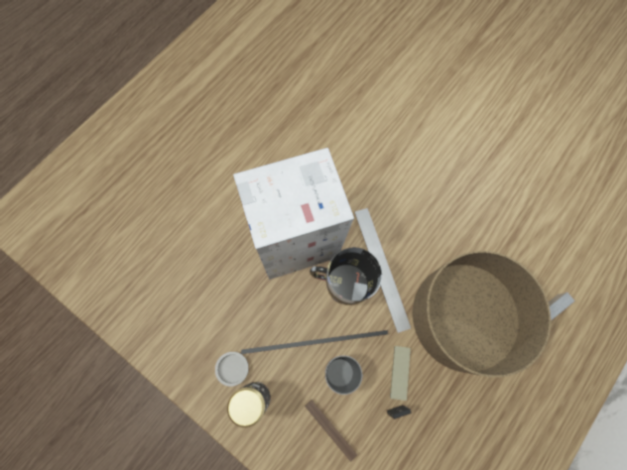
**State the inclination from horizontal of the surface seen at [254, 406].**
0 degrees.

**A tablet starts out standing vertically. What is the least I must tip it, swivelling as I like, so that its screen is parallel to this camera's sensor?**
74 degrees.

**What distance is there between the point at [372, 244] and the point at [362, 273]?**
6 cm.

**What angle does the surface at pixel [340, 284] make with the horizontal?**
0 degrees.

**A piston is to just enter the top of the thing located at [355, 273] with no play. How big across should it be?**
8 cm.

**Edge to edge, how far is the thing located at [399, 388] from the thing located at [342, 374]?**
7 cm.

